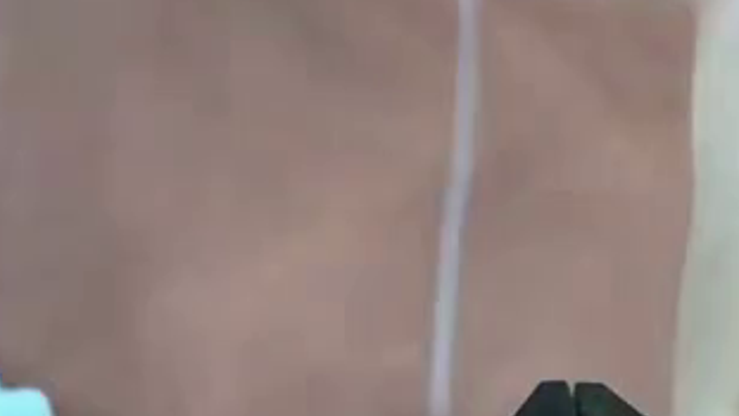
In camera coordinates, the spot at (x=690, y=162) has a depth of 11 inches.
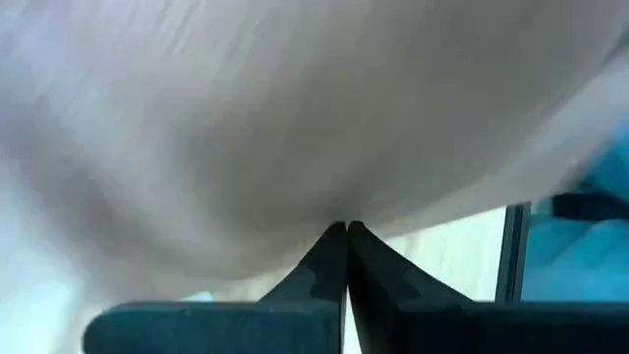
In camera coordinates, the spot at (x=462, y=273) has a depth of 10 inches.
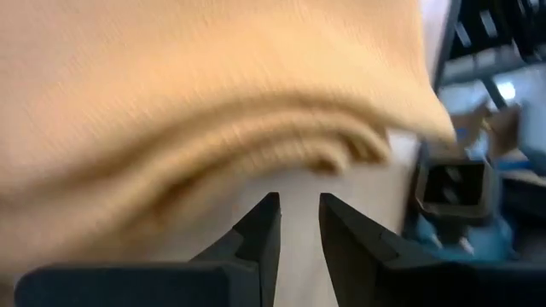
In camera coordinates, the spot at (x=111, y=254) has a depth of 4 inches.
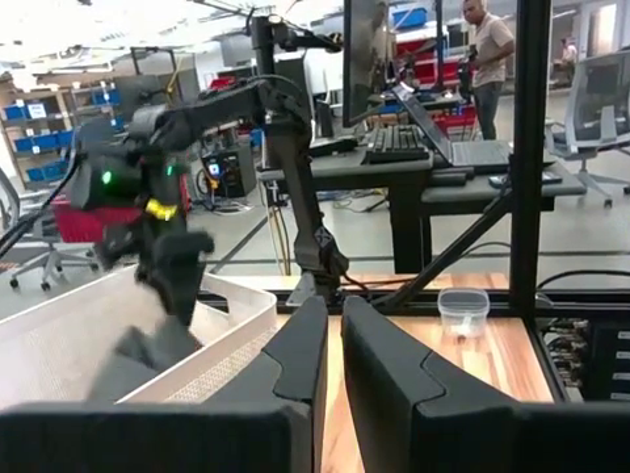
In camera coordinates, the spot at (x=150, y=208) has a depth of 20 inches.
